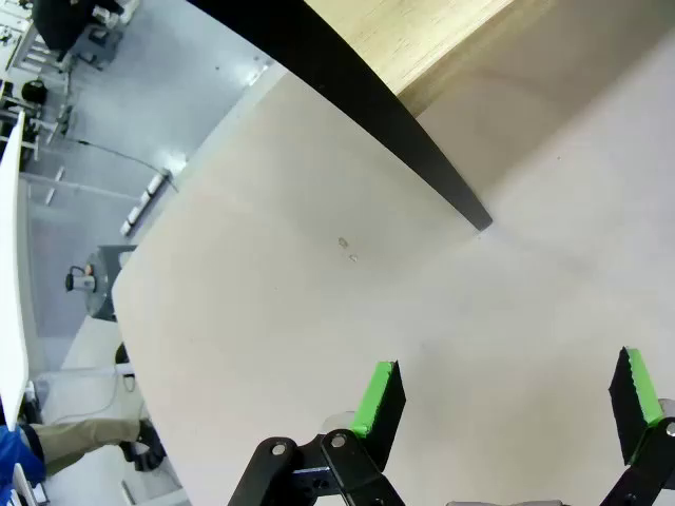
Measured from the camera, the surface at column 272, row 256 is 0.24 m away.
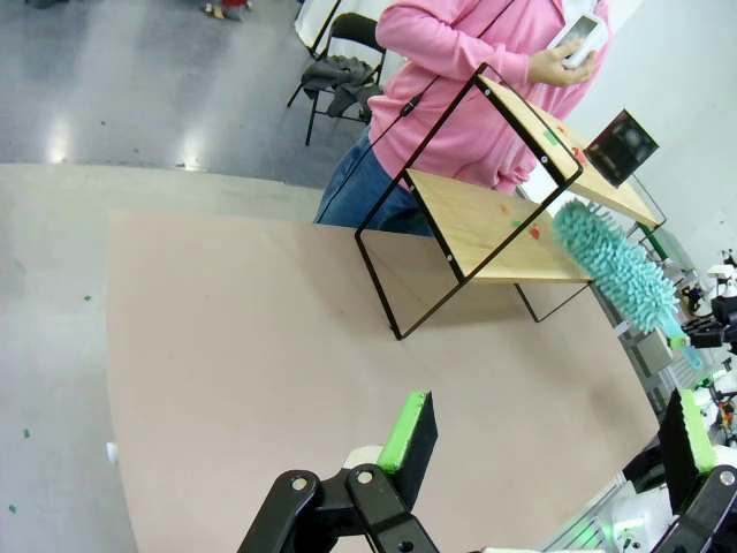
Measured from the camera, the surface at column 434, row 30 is 0.60 m away.
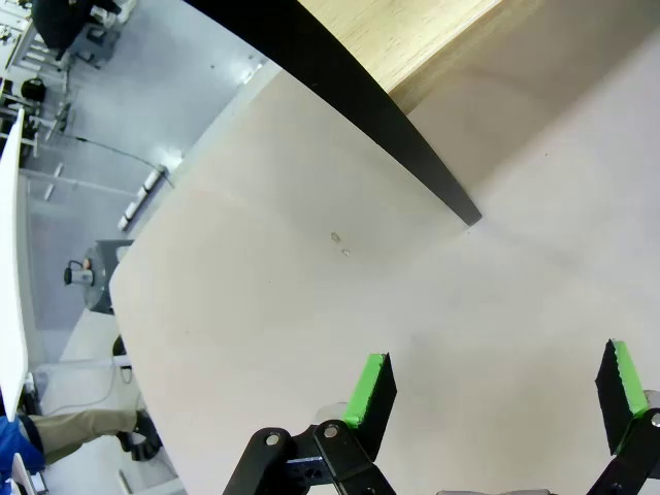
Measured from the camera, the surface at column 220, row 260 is 0.24 m away.
